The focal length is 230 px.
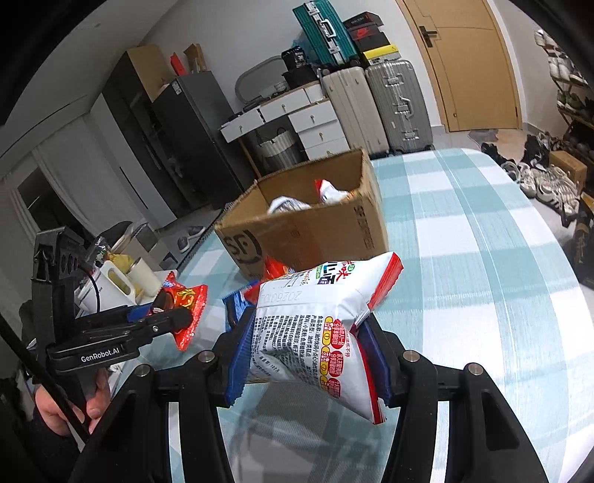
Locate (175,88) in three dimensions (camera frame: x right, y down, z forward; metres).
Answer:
(-1.187, -1.511, 1.351)

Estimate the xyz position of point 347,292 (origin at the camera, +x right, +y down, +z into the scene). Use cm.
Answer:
(1.6, 1.4, 9.2)

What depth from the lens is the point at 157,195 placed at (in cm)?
246.1

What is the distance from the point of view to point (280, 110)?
146.7 centimetres

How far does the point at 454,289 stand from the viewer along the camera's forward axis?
0.644ft

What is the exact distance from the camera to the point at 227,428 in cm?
17.7

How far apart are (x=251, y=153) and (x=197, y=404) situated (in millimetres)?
2207

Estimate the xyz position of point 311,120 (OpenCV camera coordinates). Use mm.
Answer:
(25, -1027, 1490)

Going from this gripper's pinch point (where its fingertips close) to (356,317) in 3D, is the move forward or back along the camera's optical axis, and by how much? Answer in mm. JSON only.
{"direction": "back", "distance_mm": 40}

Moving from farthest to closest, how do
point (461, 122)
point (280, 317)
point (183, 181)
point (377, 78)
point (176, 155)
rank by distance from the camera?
point (183, 181) > point (176, 155) > point (461, 122) > point (377, 78) > point (280, 317)

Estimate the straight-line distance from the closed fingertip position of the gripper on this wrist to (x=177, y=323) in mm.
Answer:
122

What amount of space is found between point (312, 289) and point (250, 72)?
7.663 ft

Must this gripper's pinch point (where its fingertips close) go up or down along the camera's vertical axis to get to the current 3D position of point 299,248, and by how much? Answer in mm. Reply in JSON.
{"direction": "up", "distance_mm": 47}

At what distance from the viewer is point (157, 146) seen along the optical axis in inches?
76.98

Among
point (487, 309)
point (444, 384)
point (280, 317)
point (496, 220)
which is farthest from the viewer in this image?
point (496, 220)

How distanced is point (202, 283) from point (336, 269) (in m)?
0.377

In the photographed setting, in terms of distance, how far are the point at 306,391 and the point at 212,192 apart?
2392mm

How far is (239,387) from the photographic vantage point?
0.230 ft

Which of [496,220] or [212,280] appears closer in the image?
[496,220]

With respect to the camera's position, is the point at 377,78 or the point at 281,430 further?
the point at 377,78

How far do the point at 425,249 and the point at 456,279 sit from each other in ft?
0.196

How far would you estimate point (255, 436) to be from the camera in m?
0.164

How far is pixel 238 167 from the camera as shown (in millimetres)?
2004

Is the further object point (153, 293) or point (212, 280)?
point (153, 293)

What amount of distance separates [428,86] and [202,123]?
2016mm

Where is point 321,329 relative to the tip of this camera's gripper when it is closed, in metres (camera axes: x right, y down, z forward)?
(0.004, -0.010, -0.046)

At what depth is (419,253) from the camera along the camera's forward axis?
0.250 meters
